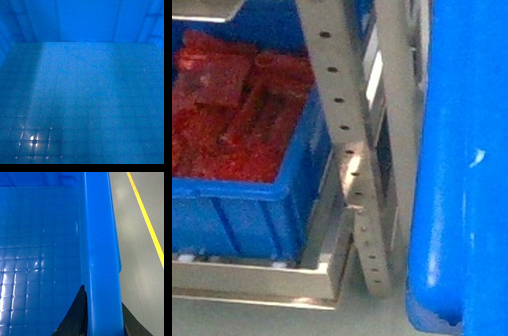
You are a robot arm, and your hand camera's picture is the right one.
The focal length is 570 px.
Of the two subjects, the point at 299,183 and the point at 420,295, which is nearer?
the point at 420,295

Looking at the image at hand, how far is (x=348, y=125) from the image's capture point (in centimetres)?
76.6

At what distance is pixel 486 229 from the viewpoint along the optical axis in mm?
65

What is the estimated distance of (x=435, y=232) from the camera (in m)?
0.07

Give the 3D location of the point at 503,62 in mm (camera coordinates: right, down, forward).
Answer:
(20, -13, 71)

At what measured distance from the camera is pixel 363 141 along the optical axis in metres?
0.79

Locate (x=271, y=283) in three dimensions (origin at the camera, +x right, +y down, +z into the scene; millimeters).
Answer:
(-102, 174, 872)

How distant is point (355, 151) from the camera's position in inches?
31.72

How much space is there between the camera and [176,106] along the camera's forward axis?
102.2 cm

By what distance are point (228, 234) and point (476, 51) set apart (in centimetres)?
80.7

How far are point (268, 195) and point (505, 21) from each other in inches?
28.46

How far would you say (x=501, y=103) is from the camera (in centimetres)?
6.9

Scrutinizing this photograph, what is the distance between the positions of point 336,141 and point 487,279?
73.4cm

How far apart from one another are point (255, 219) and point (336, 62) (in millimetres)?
278

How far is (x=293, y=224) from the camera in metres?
0.85

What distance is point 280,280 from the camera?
2.838 feet

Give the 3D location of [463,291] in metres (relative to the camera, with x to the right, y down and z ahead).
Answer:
(0.014, 0.015, 0.065)

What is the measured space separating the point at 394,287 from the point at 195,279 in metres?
0.39

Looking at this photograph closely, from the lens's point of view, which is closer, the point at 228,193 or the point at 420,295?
the point at 420,295
